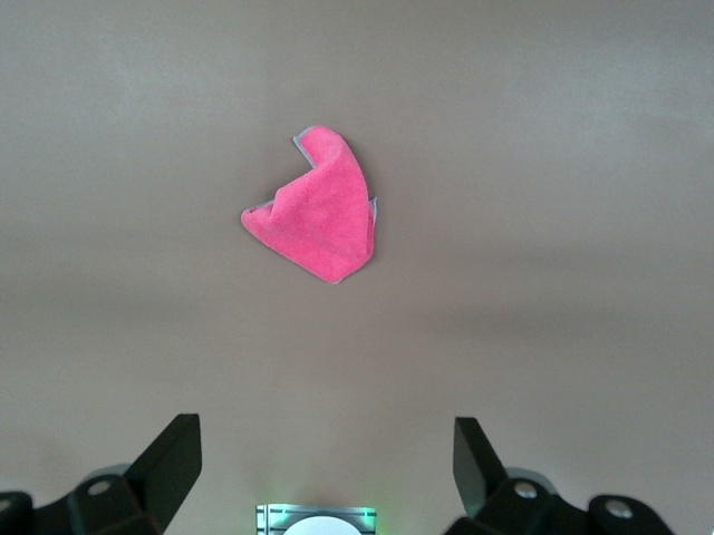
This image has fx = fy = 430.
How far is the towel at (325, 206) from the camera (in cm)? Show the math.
True size ≈ 15.3 cm
Opposite edges: (290, 259), (356, 162)
Size in the image = √((356 − 290)² + (259 − 162)²) = 117 px
Distance = focal length × true size / size in the image = 430 × 15.3 / 117 = 56.2 cm
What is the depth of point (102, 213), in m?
0.565
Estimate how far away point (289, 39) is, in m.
0.510
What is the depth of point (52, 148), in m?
0.541
